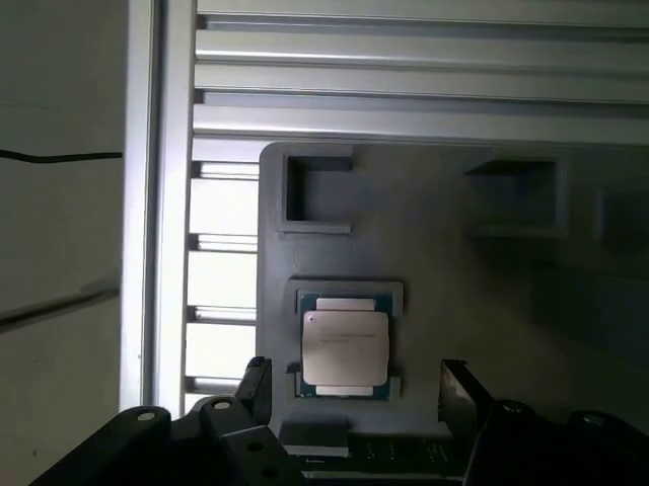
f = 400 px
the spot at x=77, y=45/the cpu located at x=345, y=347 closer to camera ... The cpu located at x=345, y=347.
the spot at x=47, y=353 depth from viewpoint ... 104.5 centimeters.
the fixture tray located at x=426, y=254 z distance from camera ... 20.9 centimeters.
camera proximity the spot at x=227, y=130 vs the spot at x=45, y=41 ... The spot at x=227, y=130.
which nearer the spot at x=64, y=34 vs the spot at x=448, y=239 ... The spot at x=448, y=239.
